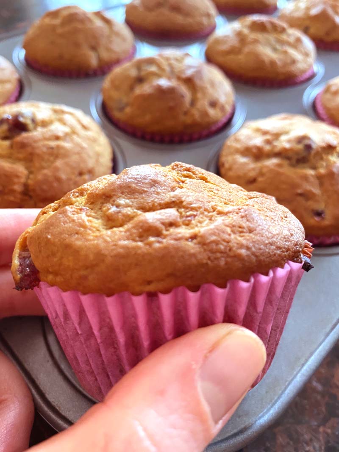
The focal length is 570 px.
What depth does the camera see the muffin near (159, 264) at (cm)?
Answer:
13.4 centimeters
In this image, which is closer: the maroon paper liner near (170, 136) or the pink cupcake liner near (161, 321)?
Answer:
the pink cupcake liner
How far is the maroon paper liner near (170, 136) away from the muffin near (159, 264) (cm)?
Answer:
16.2 centimeters
Q: distance between the pink cupcake liner near (161, 321) and the spot at pixel (102, 267) (cm)?
Answer:
2.2 centimeters
What's the additional depth of the spot at pixel (323, 167) compared with the spot at pixel (102, 267) (cm)?
Answer:
10.3 centimeters
Say the depth of the spot at pixel (287, 74). Measure in cm.
Answer:
32.8 centimeters
So how far is the spot at pixel (323, 167) from the spot at pixel (99, 37) (cm)?
Answer:
16.7 centimeters
what is distance of the spot at pixel (99, 37) to the camera
Measure in cm.
Answer:
33.6 centimeters
